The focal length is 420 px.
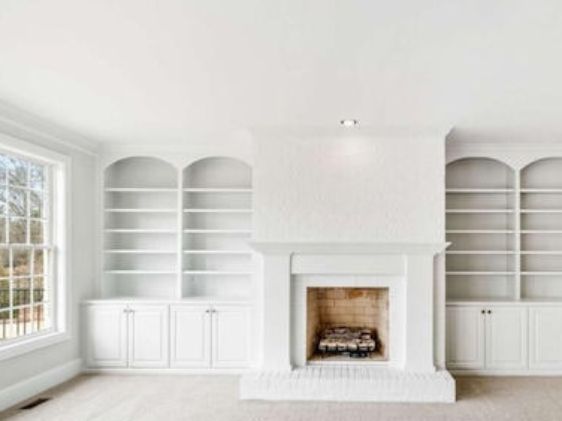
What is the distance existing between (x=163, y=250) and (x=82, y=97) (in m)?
2.03

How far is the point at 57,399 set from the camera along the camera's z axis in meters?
4.07

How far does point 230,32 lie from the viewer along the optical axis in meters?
2.45

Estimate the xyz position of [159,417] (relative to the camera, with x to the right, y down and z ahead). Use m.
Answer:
(-0.98, 1.73, 3.53)

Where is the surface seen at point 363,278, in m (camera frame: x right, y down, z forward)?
(0.85, 0.69, 4.10)

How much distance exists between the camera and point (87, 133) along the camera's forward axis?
4924 mm

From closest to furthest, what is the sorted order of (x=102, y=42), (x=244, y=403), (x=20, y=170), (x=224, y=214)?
(x=102, y=42) → (x=244, y=403) → (x=20, y=170) → (x=224, y=214)

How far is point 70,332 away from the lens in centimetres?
482

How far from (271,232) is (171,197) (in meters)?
1.69

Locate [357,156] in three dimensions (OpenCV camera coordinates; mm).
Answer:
(798, -541, 4186)

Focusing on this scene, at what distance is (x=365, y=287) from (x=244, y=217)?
181cm

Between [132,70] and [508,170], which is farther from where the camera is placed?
[508,170]

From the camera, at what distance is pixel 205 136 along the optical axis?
482 centimetres

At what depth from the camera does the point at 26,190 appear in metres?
4.53

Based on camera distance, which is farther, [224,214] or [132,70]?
[224,214]

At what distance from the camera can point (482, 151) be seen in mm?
4549

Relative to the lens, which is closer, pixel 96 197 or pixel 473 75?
pixel 473 75

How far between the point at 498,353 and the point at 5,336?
4.84 metres

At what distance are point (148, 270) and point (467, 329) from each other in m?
3.74

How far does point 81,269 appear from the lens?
503 centimetres

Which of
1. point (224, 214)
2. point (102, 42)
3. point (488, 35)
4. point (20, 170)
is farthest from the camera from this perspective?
point (224, 214)

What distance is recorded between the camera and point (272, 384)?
3.84m

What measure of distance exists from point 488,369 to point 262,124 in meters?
3.51
